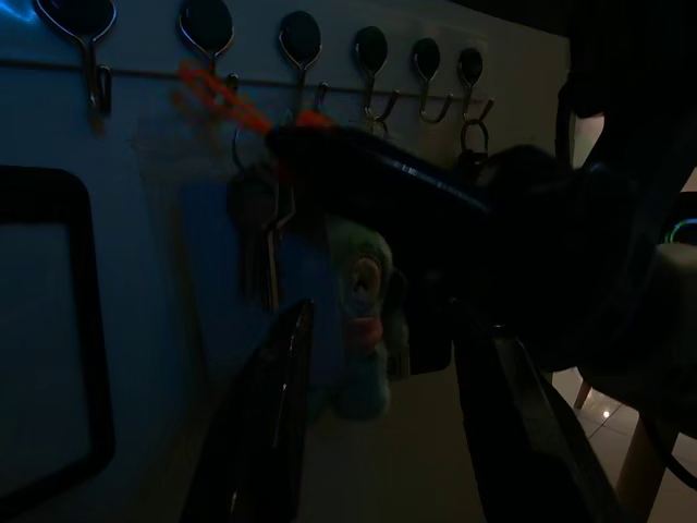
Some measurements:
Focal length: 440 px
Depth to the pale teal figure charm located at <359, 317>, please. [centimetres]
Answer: Approximately 18.7 centimetres.
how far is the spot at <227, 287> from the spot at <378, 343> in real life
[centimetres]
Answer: Approximately 6.9 centimetres.
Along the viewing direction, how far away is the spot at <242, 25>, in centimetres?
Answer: Approximately 17.2 centimetres.
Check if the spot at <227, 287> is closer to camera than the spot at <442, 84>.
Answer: Yes.
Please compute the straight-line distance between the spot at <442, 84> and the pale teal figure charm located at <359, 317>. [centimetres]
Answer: Approximately 15.3 centimetres.
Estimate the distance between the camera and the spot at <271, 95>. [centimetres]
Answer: Approximately 18.6 centimetres.
